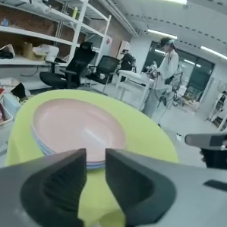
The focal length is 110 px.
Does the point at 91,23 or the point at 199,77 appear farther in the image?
the point at 199,77

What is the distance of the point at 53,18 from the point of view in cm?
157.1

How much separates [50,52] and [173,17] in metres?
3.87

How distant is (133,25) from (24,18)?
4.72 metres

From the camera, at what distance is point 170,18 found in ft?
9.54

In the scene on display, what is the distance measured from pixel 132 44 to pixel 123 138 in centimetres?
628.1

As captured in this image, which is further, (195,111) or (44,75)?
(195,111)

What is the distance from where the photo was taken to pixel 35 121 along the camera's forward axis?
0.25m

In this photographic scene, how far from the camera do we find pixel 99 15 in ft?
6.71

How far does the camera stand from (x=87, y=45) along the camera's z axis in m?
1.56

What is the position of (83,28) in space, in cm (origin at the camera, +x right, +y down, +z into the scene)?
(-63.1, -187.0, 204.3)

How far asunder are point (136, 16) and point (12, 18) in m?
4.33

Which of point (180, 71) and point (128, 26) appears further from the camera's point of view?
point (128, 26)

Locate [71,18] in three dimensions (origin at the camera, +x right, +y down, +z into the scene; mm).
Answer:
(-669, -1593, 1447)

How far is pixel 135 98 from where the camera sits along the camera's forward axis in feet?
11.52

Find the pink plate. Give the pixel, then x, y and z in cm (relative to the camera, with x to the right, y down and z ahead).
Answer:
(76, 126), at (-11.1, 4.1, 33.8)

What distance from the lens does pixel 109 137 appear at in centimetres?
34.0

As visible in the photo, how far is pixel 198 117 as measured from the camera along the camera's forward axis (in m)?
4.12
